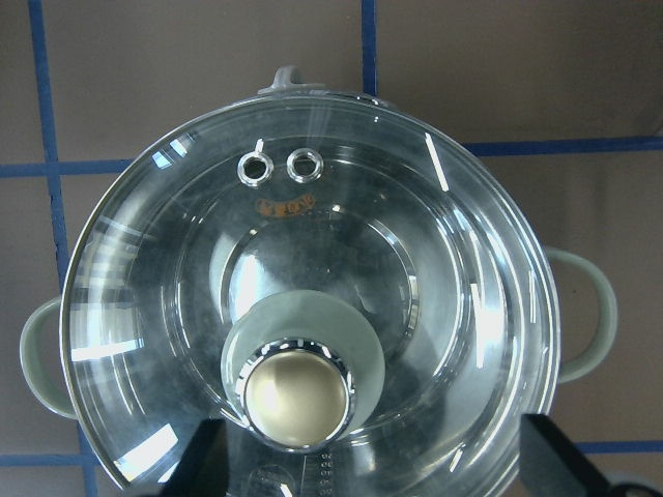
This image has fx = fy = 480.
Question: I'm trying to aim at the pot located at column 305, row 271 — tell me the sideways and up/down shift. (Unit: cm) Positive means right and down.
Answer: (-3.1, -3.1)

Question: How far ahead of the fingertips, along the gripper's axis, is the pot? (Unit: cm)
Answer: 14.2

